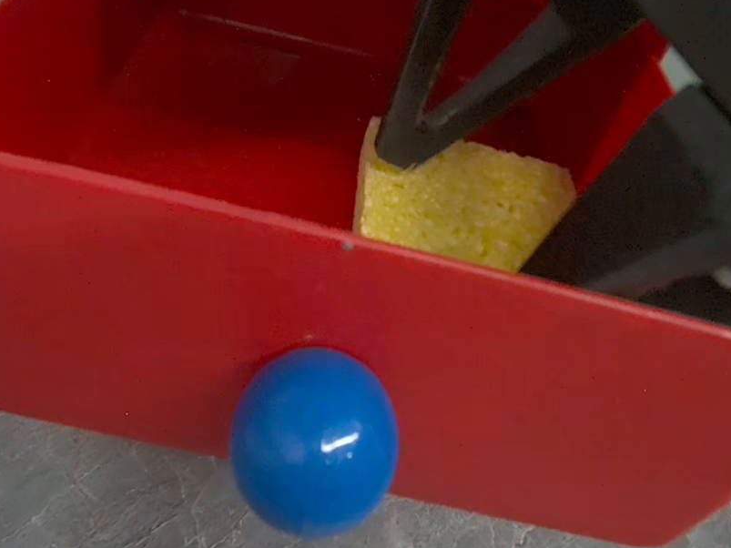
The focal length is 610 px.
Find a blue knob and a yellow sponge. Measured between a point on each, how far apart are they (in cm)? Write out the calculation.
Blue knob: at (311, 435), depth ≈ 10.0 cm
Yellow sponge: at (475, 208), depth ≈ 18.6 cm
Gap in the image plane ≈ 6.3 cm
Depth gap = 18.6 - 10.0 = 8.6 cm
Straight-line distance = √(gap in the image plane² + depth gap²) = √(6.3² + 8.6²) = 10.7 cm
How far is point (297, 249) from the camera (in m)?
0.099
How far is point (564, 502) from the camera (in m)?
0.139
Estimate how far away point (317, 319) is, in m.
0.108
